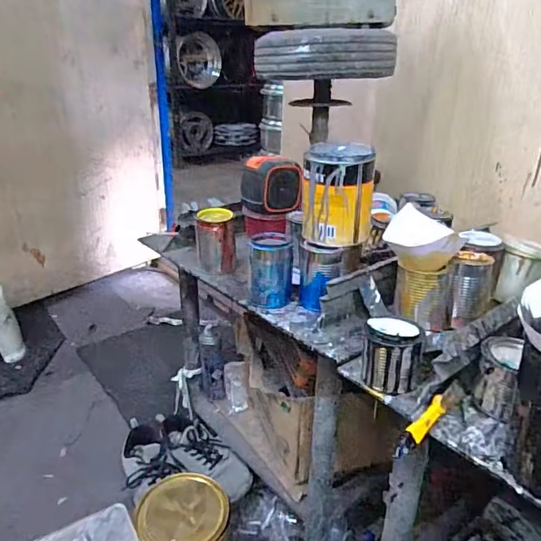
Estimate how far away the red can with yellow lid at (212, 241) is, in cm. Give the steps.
Edge pixels: (213, 207), (217, 274)
Actual size ≈ 12.5 cm
Size in the image = sqrt((217 - 213)^2 + (274 - 207)^2) = 67 px
Focal length ≈ 470 px
Distance from the camera = focal length * actual size / size in the image = 470 * 12.5 / 67 = 87.7 cm
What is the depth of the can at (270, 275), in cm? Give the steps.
Edge pixels: (270, 232), (270, 310)
Actual size ≈ 12.4 cm
Size in the image = 310 - 232 = 78 px
Distance from the camera = focal length * actual size / size in the image = 470 * 12.4 / 78 = 74.7 cm
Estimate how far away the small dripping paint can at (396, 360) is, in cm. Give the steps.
Edge pixels: (392, 317), (392, 395)
Actual size ≈ 9.9 cm
Size in the image = 395 - 317 = 78 px
Distance from the camera = focal length * actual size / size in the image = 470 * 9.9 / 78 = 59.7 cm
